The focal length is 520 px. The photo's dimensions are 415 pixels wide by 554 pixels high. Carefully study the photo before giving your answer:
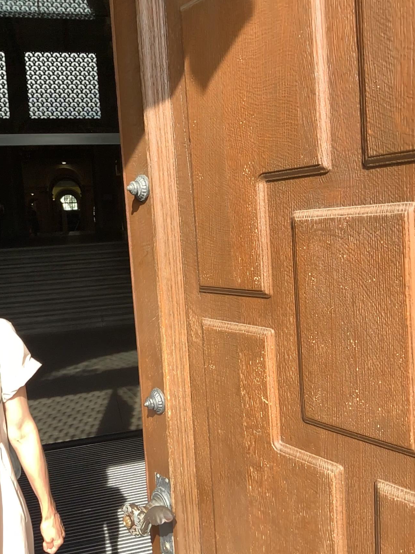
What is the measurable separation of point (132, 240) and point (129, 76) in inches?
15.2

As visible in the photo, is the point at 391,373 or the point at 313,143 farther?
the point at 313,143

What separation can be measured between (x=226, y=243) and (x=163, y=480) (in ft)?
2.05

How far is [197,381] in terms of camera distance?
3.82ft

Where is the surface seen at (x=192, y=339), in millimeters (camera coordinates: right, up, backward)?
(-33, -140, -1158)

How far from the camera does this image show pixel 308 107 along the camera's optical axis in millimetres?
834

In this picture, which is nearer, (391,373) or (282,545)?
(391,373)

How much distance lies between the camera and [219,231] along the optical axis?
40.9 inches

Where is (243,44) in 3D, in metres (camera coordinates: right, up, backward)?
(0.06, 0.42, -0.92)

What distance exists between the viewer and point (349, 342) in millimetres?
835

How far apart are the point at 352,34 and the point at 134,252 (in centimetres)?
71

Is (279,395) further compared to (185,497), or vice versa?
(185,497)

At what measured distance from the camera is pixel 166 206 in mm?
1155

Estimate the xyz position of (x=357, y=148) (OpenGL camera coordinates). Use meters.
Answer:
(0.23, 0.20, -0.79)

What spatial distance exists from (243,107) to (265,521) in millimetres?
799

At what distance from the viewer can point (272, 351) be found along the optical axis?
981 mm

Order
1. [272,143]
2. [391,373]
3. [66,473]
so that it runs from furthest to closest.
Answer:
[66,473], [272,143], [391,373]

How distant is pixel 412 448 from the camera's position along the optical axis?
30.6 inches

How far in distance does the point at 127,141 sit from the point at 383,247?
2.37ft

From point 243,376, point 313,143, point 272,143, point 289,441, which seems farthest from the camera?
point 243,376

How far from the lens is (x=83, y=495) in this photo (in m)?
3.21

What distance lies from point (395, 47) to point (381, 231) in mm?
257

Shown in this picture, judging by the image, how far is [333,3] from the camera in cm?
79
